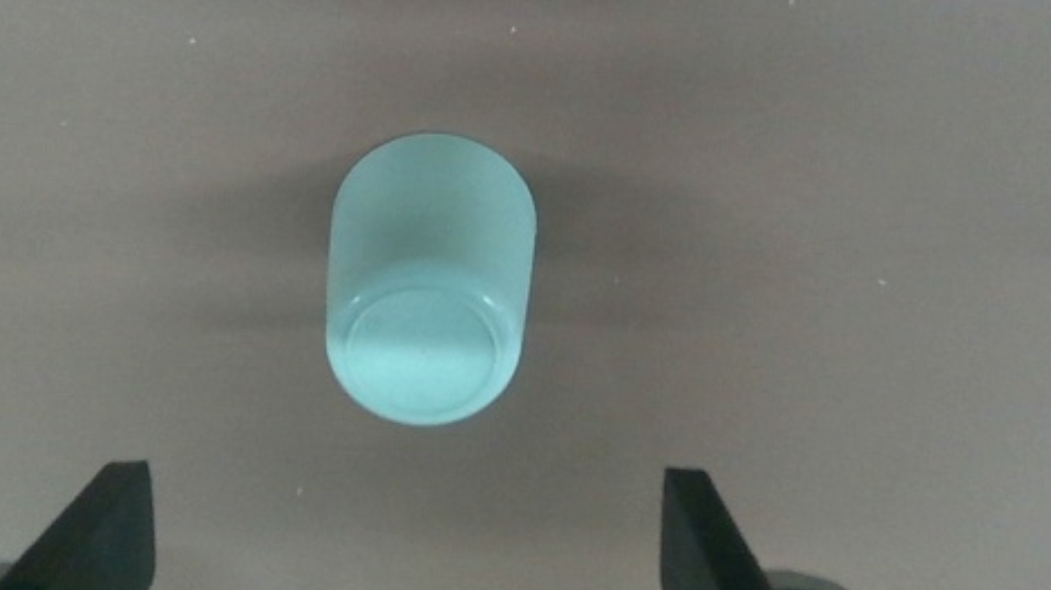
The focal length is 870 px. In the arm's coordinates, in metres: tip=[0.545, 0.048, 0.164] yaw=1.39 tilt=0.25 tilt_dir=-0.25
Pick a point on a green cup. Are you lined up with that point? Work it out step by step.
Green cup: pixel (428, 282)
Where the gripper would land: (436, 281)
Gap right in the picture ≈ -0.002 m
Gap up in the picture ≈ 0.000 m
Picture right, in the arm's axes = (cos(yaw), sin(yaw)) = (cos(1.39), sin(1.39)) = (0.180, 0.984)
Picture up, in the arm's axes = (-sin(yaw), cos(yaw)) = (-0.984, 0.180)
Move = gap right × picture right + gap up × picture up = -0.002 × (0.180, 0.984) + 0.000 × (-0.984, 0.180) = (0.000, -0.002) m
Goal = tip + move = (0.545, 0.048) + (0.000, -0.002) = (0.545, 0.046) m
Length of the move = √(0.000² + (-0.002)²) = 0.002 m
Lined up (within 0.02 m)? 0.002 < 0.02, so yes
